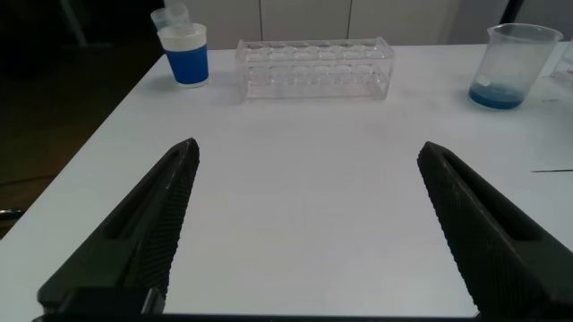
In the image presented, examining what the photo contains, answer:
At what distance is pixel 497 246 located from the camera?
7.4 cm

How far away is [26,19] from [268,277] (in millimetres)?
3446

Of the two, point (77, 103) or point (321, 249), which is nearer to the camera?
point (321, 249)

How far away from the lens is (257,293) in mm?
229

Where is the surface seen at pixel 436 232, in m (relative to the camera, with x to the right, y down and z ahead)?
(0.145, 0.067, 0.269)

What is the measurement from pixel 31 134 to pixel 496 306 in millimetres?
2332

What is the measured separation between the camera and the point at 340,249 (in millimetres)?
258

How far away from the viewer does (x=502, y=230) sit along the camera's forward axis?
76 mm

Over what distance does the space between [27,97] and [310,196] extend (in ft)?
8.813

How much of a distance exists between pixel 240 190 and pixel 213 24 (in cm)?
108.0

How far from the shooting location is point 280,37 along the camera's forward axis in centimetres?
133.3

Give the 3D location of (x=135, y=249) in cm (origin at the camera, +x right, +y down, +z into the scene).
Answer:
(-3.6, 2.2, 7.1)

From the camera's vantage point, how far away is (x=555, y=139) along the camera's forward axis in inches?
14.77

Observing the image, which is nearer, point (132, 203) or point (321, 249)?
point (132, 203)

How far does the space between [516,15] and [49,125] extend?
2.723m

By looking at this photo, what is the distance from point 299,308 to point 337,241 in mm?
70

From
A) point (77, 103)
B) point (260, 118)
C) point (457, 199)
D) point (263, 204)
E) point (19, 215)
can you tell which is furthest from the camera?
point (77, 103)

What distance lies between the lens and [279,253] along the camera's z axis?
0.839 feet

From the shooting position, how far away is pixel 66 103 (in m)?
2.054

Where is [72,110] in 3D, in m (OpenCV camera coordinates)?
(-1.442, -0.343, 1.975)

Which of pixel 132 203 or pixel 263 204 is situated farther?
pixel 263 204

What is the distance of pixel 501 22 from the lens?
119.4 cm

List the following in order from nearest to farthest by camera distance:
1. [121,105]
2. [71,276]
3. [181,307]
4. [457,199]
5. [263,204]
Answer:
[71,276]
[457,199]
[181,307]
[263,204]
[121,105]
